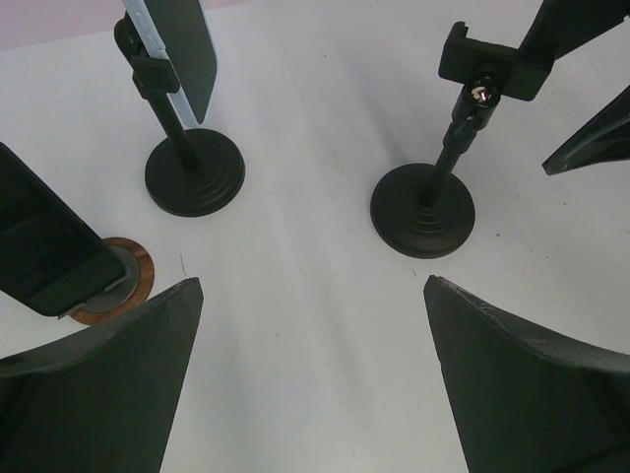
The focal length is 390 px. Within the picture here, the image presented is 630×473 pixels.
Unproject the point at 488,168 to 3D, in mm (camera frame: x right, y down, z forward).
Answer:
(201, -83, 452)

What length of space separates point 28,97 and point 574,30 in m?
0.593

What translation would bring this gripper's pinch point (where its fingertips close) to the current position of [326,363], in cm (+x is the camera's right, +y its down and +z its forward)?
(0.9, 9.8, 21.1)

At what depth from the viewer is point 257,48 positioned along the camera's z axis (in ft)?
1.736

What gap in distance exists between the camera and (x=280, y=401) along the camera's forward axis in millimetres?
347

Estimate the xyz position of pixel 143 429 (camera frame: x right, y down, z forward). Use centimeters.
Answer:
(-4.7, 5.1, 10.2)

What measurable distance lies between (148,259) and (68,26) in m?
0.371

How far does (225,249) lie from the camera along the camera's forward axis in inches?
15.99

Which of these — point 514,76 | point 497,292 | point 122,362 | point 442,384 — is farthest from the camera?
point 497,292

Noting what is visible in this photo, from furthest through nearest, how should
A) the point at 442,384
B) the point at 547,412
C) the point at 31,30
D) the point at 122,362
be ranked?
the point at 31,30 > the point at 442,384 > the point at 122,362 > the point at 547,412

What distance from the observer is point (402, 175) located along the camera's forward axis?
16.84 inches

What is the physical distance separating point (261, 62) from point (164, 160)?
19.9 cm

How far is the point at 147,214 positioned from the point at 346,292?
234 mm

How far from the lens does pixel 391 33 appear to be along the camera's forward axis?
54.5 cm

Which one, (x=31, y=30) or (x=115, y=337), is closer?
(x=115, y=337)

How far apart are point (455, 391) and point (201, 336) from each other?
0.299m

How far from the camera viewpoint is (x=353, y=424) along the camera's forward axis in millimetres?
340

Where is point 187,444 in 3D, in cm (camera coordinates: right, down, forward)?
(-11.4, 17.8, 33.1)

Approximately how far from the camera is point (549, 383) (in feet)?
0.226

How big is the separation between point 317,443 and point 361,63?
46.0cm

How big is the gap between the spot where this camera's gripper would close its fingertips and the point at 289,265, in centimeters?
25.2

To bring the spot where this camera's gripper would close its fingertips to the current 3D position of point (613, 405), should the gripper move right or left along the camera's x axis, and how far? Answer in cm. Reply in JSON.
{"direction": "right", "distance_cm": 4.4}

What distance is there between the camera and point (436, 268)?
15.75 inches

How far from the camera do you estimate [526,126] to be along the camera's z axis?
479 mm

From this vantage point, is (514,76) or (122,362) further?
(514,76)

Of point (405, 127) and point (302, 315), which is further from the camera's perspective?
point (405, 127)

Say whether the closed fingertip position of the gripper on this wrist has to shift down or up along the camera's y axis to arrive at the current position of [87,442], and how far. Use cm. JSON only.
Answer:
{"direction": "down", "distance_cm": 2.4}
